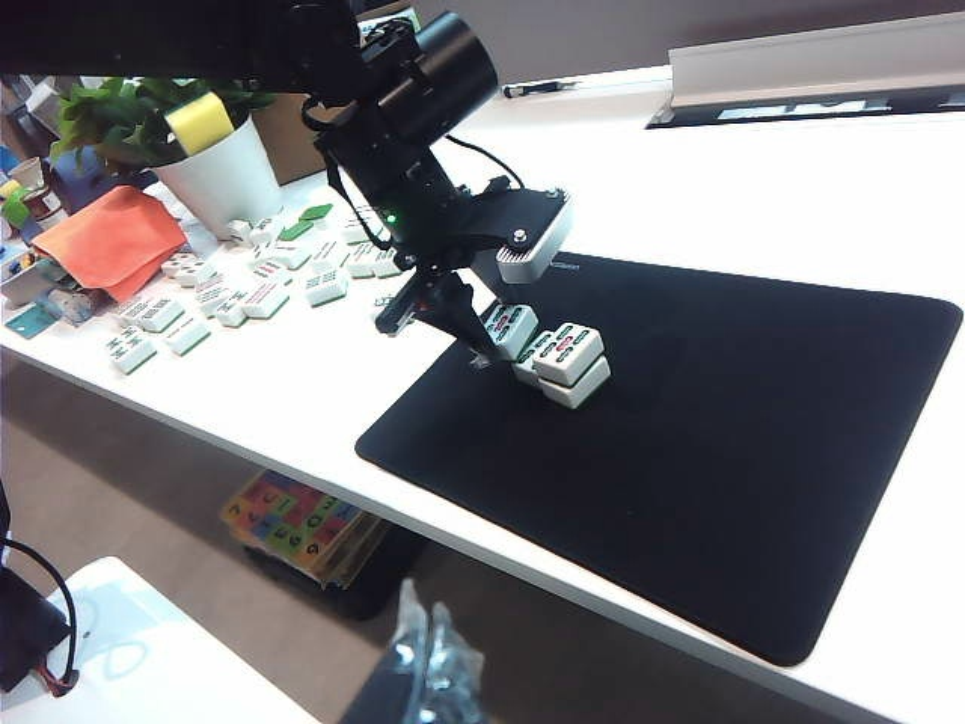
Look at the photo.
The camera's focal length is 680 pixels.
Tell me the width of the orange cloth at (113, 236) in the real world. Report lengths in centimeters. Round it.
About 15 centimeters.
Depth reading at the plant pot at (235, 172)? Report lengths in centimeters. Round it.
About 93 centimeters.
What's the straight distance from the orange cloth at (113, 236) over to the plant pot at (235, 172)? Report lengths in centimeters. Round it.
About 19 centimeters.
